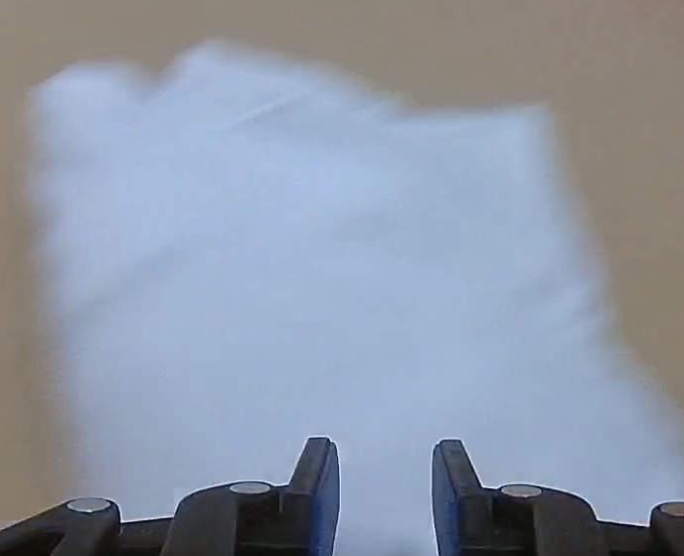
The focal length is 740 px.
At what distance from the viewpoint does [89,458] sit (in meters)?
0.243

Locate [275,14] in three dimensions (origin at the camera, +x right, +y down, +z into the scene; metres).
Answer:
(-0.044, -0.167, 0.452)

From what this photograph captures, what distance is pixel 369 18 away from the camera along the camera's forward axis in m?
0.483

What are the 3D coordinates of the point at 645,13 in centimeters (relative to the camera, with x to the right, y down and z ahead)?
(29.7, -26.4, 66.0)

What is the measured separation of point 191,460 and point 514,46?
0.400 meters

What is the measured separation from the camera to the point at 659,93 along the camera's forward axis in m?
0.552

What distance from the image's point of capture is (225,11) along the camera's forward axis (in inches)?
17.33

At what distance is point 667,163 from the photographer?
0.482 m

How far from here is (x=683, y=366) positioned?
358 millimetres

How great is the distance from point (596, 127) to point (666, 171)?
5.8cm

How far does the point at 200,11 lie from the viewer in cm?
43.4

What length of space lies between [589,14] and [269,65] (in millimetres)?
351

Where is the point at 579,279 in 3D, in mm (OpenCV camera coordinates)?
(121, 1, 366)

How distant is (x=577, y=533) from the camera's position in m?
0.089

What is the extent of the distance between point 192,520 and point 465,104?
1.277 ft

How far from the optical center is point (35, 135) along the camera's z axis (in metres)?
0.329

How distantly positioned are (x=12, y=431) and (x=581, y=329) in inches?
10.02

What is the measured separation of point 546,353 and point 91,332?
19.6 centimetres
